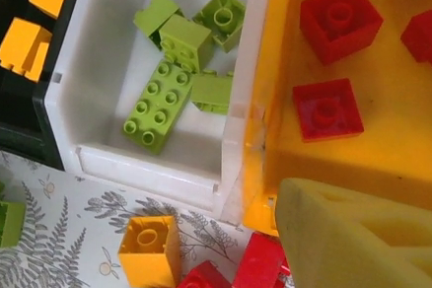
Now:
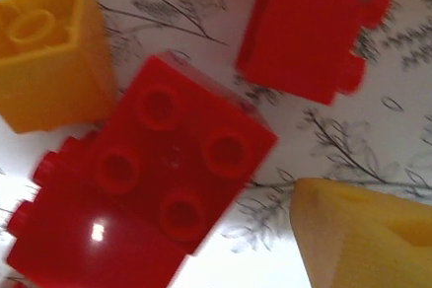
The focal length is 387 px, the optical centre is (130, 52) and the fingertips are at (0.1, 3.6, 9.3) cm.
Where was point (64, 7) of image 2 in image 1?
[162, 230]
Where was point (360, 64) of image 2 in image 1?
out of view
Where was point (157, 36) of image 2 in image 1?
[203, 250]
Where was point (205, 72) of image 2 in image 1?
[224, 276]
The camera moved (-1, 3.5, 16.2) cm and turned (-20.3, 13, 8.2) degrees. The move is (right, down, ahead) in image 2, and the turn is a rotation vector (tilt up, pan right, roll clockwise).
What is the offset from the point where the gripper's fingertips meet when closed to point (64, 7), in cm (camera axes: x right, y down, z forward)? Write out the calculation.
In image 1: (162, 230)
Lens distortion: small
With the camera's turn undone = (162, 230) rotated by (20.3, -13, -8.2) degrees = (88, 82)
Disparity in y = 82 - 7 = 75 px
Pixels from centre = 82 - 52 = 30 px
Depth = (focal length * move down - pixels from centre * move ahead) / disparity = (387 * 3.5 - 30 * 16.2) / 75 = (1354.5 - 486) / 75 = 868.5 / 75 = 11.6 cm
Right of the camera = (x - centre x) * depth / focal length = (64 - 130) * 11.6 / 387 = -2.0 cm
Down from the camera = (y - centre y) * depth / focal length = (7 - 52) * 11.6 / 387 = -1.3 cm
From the fingertips = (right, down, depth) - fingertips = (-2.0, -1.3, 11.6) - (0.1, 3.6, 9.3) = (-2.1, -4.9, 2.3) cm
If I closed now, would that point be between the fingertips? no
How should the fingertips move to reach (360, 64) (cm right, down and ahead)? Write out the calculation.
In image 1: out of view, so can't triangulate
Estimated depth: about 8.3 cm
Right of the camera = (x - centre x) * depth / focal length = (360 - 130) * 8.3 / 387 = 4.9 cm
Down from the camera = (y - centre y) * depth / focal length = (64 - 52) * 8.3 / 387 = 0.3 cm
From the fingertips = (right, down, depth) - fingertips = (4.9, 0.3, 8.3) - (0.1, 3.6, 9.3) = (4.8, -3.3, -1.0) cm
If I closed now, would that point be between the fingertips? no
